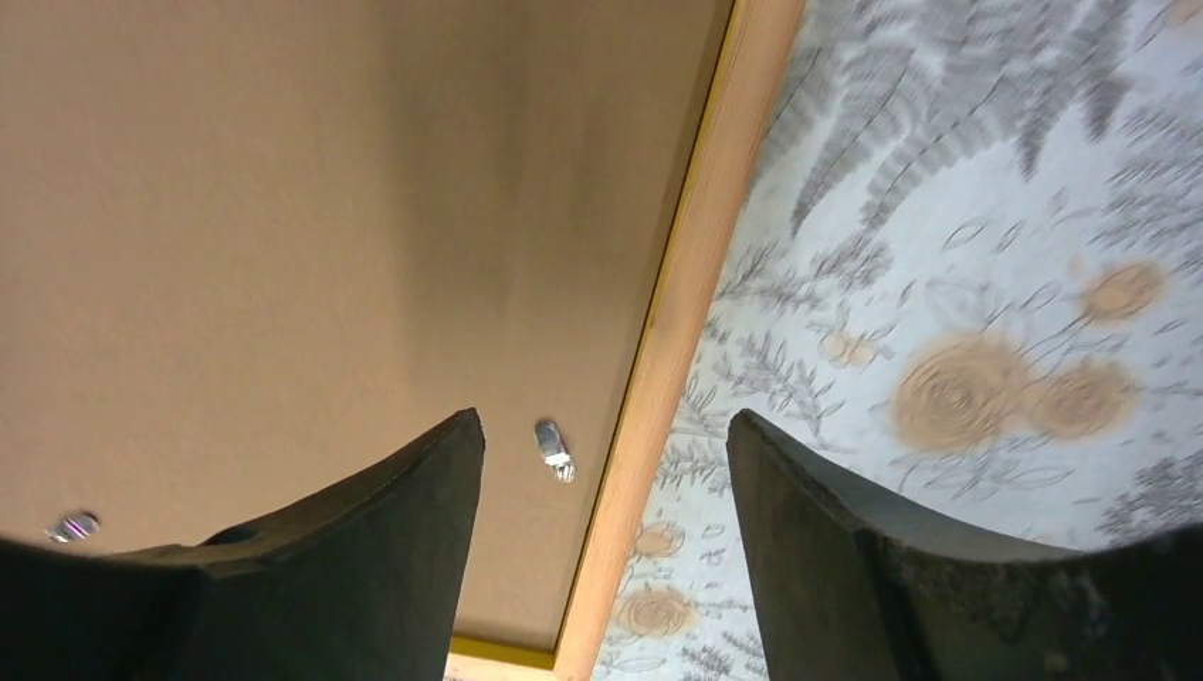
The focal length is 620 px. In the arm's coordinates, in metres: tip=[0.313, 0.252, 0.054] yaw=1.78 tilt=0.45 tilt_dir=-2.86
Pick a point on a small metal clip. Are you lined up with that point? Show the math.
Small metal clip: at (558, 460)
Going straight down, the gripper lands at: (611, 342)
Gap right in the image ≈ -0.019 m
Gap up in the image ≈ -0.043 m
Image right, in the arm's axes = (cos(yaw), sin(yaw)) = (cos(1.78), sin(1.78)) = (-0.208, 0.978)
Image up, in the arm's axes = (-sin(yaw), cos(yaw)) = (-0.978, -0.208)
Move = gap right · image right + gap up · image up = -0.019 · (-0.208, 0.978) + (-0.043) · (-0.978, -0.208) = (0.046, -0.010) m
New position = tip + move = (0.313, 0.252) + (0.046, -0.010) = (0.359, 0.242) m
Distance to move = √(0.046² + (-0.010)²) = 0.047 m
Lined up (within 0.02 m)? 0.047 ≥ 0.02, so no
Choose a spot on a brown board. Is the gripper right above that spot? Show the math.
Brown board: at (339, 192)
Going straight down, the gripper lands at: (611, 342)
Gap right in the image ≈ -0.077 m
Gap up in the image ≈ 0.048 m
Image right, in the arm's axes = (cos(yaw), sin(yaw)) = (cos(1.78), sin(1.78)) = (-0.208, 0.978)
Image up, in the arm's axes = (-sin(yaw), cos(yaw)) = (-0.978, -0.208)
Move = gap right · image right + gap up · image up = -0.077 · (-0.208, 0.978) + 0.048 · (-0.978, -0.208) = (-0.031, -0.085) m
New position = tip + move = (0.313, 0.252) + (-0.031, -0.085) = (0.282, 0.167) m
Distance to move = √((-0.031)² + (-0.085)²) = 0.090 m
Lined up (within 0.02 m)? 0.090 ≥ 0.02, so no
